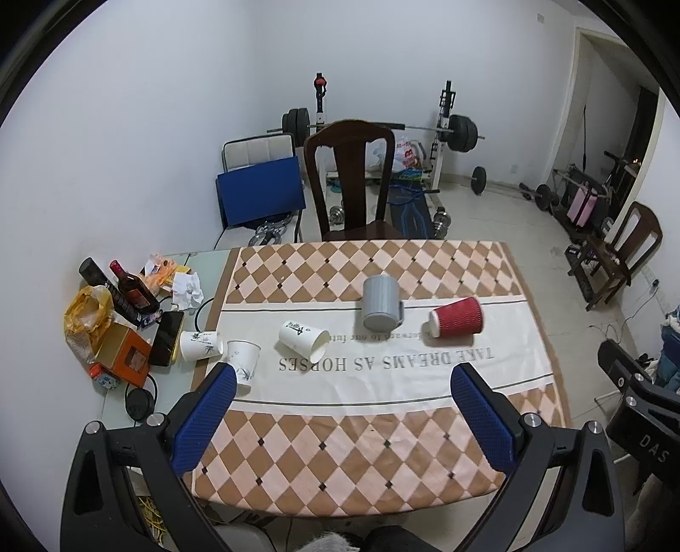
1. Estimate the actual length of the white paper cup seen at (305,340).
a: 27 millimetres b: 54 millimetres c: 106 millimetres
c
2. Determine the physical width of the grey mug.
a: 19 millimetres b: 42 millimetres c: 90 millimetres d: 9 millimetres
c
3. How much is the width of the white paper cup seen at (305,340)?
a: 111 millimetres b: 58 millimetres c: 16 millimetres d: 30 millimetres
b
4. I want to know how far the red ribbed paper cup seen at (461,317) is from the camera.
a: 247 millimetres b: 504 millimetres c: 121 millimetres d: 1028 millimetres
b
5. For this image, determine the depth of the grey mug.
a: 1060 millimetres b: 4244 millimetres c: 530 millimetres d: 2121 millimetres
c
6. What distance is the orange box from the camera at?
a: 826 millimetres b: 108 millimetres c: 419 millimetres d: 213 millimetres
c
